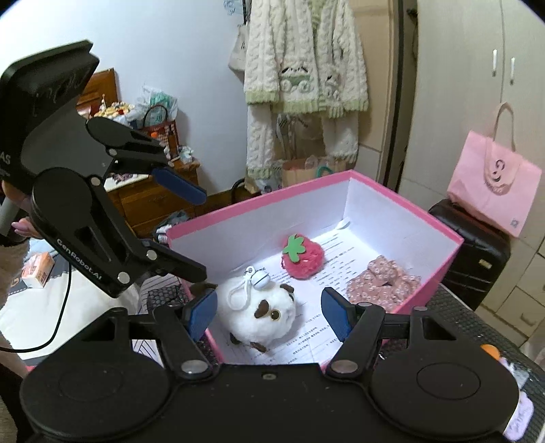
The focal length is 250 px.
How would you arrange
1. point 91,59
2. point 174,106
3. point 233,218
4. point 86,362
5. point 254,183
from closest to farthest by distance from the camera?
point 86,362 < point 91,59 < point 233,218 < point 174,106 < point 254,183

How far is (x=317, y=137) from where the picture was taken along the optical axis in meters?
1.34

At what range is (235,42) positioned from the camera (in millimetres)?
1157

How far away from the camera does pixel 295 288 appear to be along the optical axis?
0.33m

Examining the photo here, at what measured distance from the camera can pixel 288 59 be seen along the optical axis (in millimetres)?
779

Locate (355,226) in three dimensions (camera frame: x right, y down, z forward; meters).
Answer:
(0.144, -0.016, 0.404)

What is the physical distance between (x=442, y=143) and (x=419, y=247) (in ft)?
2.46

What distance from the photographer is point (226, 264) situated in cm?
33.8

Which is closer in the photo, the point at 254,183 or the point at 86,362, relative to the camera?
the point at 86,362

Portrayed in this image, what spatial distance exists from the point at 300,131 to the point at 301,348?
1.39 metres

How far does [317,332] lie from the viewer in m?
0.28

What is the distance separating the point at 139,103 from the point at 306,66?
0.81 meters

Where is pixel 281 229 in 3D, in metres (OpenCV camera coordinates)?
(0.018, -0.009, 0.358)

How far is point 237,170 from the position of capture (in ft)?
5.51

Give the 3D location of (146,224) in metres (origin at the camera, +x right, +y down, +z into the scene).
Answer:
(-0.589, -0.056, 1.130)

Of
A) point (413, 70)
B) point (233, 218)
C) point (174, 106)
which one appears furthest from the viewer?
point (174, 106)

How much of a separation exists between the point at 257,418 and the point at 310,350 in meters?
0.24

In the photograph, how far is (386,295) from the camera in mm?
278

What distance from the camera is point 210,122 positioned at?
1394 millimetres

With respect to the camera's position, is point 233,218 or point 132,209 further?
point 132,209

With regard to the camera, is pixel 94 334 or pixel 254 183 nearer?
pixel 94 334

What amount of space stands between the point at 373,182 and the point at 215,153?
4.464 feet

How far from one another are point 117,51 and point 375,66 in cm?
127.1
